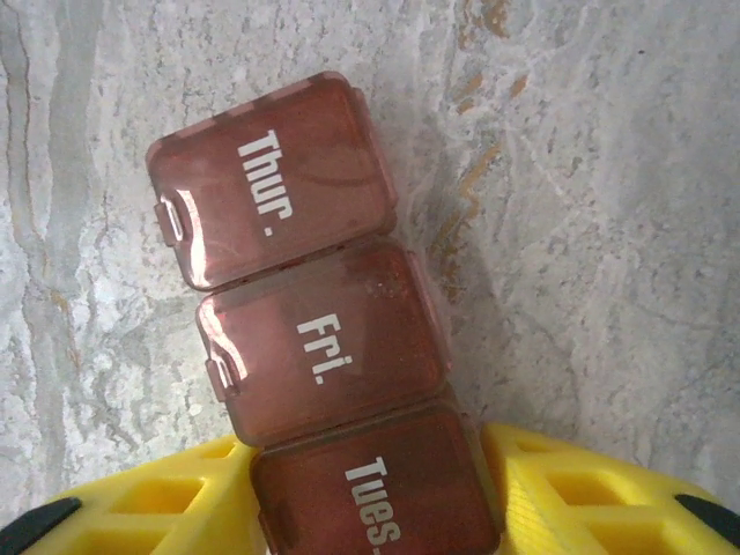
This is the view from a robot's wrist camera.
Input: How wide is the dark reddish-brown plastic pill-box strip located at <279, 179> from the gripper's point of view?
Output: ~29 mm
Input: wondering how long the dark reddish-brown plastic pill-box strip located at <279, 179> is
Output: ~41 mm
